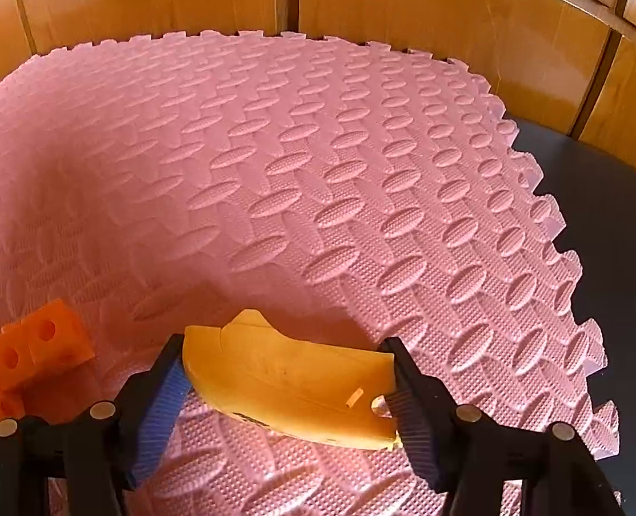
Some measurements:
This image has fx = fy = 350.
[request] Would you say the point at (48, 327) is behind the point at (332, 61), depth-wise, from the camera's view? Return a boolean.
[reply] False
[request] How much more depth does the point at (422, 47) have than the point at (275, 178) (mm)?
[reply] 144mm.
[request] Find out if the point at (320, 190) is farther than 400mm from the camera
Return a boolean.
[reply] False
[request] For this image, determine the depth of the point at (215, 242). Give it in mm.
[reply] 151mm.
